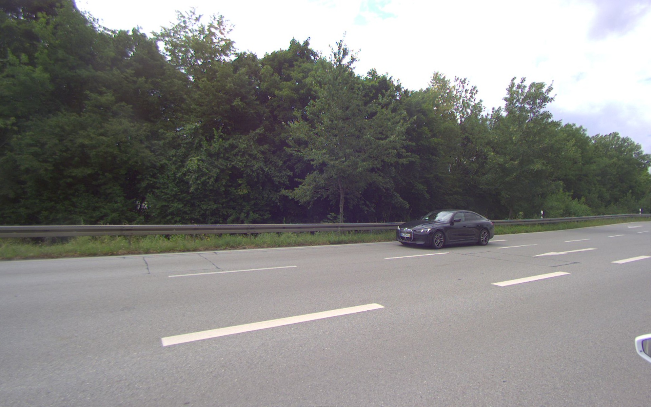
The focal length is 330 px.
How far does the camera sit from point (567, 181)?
146ft

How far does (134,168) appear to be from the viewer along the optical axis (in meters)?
23.2

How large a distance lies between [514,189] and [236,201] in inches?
820

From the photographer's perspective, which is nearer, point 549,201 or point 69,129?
point 69,129

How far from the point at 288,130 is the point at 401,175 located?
37.5 ft

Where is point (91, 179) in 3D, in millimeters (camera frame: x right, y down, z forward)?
(-13085, -1422, 18436)

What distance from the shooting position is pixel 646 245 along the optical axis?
13.3m

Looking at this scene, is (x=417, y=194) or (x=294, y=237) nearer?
(x=294, y=237)

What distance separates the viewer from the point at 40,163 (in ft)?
54.9

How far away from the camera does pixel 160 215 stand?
19777mm

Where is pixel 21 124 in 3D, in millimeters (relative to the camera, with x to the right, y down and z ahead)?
(-16899, -4301, 18409)

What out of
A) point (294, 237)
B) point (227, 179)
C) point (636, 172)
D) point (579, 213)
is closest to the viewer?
point (294, 237)

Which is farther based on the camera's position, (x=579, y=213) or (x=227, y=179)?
(x=579, y=213)

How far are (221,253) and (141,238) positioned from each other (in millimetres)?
5075

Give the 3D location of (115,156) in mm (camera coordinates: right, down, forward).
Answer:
(-11567, -2601, 18180)

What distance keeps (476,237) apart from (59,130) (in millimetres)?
20948

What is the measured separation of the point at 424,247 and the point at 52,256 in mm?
11159

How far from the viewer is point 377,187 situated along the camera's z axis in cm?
2256

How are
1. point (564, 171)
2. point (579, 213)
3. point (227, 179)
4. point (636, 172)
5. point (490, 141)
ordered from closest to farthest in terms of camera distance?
point (227, 179)
point (579, 213)
point (490, 141)
point (564, 171)
point (636, 172)

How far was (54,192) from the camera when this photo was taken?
18.0 m

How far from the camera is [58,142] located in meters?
17.4

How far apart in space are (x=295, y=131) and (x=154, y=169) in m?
9.21

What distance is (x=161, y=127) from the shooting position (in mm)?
21991
